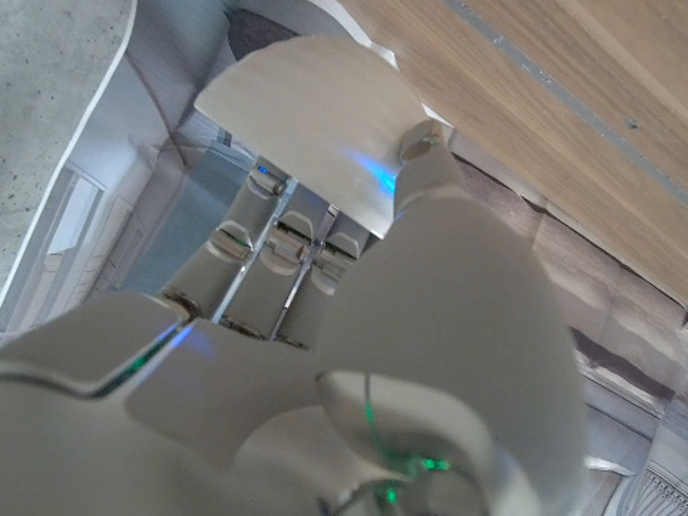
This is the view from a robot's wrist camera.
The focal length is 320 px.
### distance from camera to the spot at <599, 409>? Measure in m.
0.666 m

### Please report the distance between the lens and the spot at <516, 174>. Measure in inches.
23.4 in

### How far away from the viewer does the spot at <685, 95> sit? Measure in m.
0.248 m

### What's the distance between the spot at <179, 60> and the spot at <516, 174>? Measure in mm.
584 mm

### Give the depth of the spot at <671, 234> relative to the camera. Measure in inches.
18.3 in

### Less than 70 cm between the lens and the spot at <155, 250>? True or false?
true

